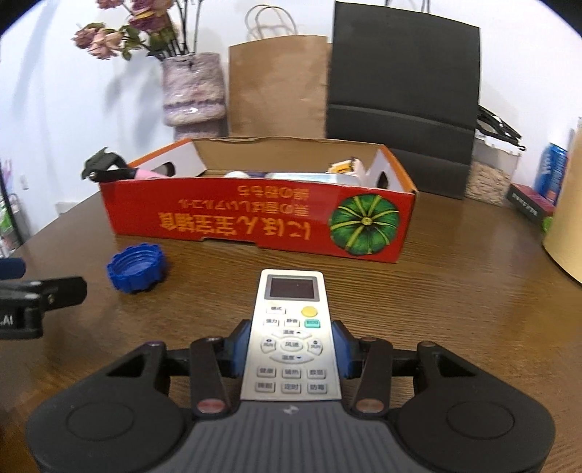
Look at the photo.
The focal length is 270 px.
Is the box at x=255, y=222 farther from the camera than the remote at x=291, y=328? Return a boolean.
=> True
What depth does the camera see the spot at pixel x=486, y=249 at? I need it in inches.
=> 10.4 in.
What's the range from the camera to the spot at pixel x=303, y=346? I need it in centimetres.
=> 12.5 cm.
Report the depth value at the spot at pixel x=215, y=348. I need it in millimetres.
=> 90 mm.
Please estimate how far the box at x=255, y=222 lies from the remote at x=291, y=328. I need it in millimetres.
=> 123 mm.
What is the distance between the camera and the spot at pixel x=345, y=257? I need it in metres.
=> 0.241 m.
